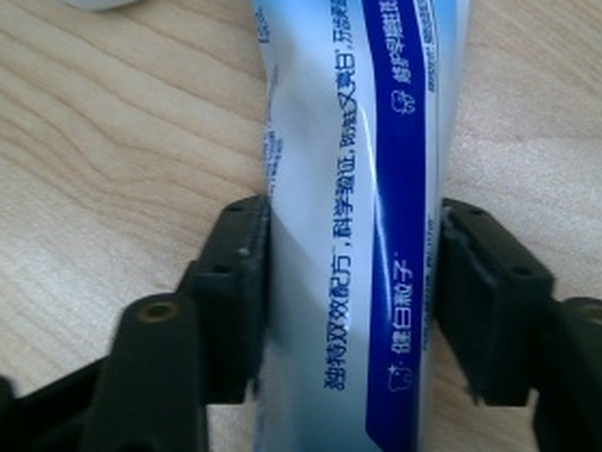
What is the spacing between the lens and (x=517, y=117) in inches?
4.46

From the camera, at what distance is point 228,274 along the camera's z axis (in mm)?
71

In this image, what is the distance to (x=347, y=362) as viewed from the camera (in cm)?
7.5

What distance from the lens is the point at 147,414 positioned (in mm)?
52

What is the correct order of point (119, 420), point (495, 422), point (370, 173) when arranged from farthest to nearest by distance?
point (495, 422) → point (370, 173) → point (119, 420)

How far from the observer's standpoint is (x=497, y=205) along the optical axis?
0.368 feet

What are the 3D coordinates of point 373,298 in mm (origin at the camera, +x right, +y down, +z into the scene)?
(12, 11, 75)

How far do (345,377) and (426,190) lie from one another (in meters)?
0.033

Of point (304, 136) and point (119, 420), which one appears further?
point (304, 136)

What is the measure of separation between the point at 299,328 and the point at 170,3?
0.091 m

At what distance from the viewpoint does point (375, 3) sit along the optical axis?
3.00 inches

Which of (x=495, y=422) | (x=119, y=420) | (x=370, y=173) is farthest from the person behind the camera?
(x=495, y=422)

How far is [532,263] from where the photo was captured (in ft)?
0.234

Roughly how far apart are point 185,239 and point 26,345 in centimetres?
4.6

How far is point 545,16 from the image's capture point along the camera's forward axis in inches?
4.52

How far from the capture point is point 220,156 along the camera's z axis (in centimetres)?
11.6

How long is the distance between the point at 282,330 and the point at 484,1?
0.096 m

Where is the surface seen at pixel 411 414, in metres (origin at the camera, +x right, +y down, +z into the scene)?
(0.018, 0.031, 0.076)

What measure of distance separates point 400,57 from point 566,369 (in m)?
0.053

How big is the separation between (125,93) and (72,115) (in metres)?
0.015

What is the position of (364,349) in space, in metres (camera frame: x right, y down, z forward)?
(0.010, 0.020, 0.075)

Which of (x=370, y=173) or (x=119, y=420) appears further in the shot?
(x=370, y=173)

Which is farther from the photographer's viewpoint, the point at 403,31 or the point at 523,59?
the point at 523,59
